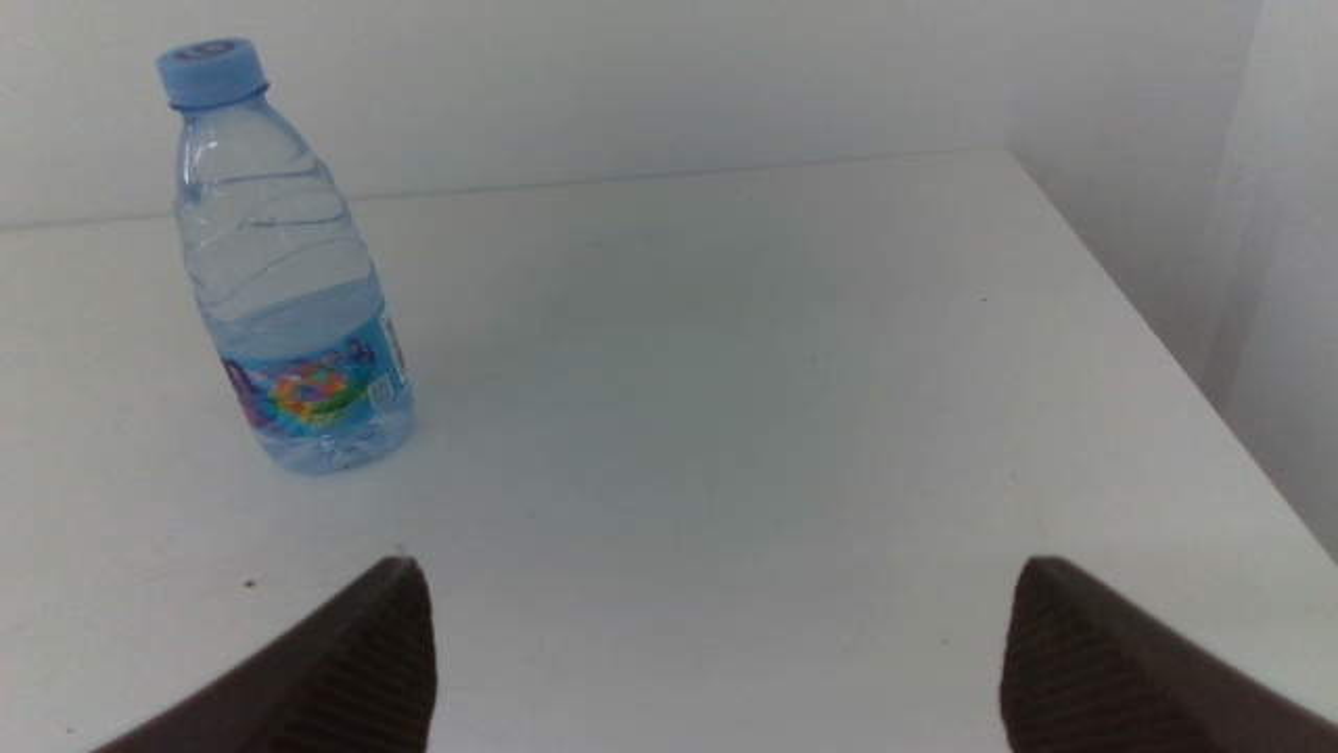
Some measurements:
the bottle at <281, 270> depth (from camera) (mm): 335
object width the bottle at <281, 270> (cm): 5.9
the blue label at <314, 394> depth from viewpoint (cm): 35.8
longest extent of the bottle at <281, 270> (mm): 162
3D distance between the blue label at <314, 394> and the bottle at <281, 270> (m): 0.050
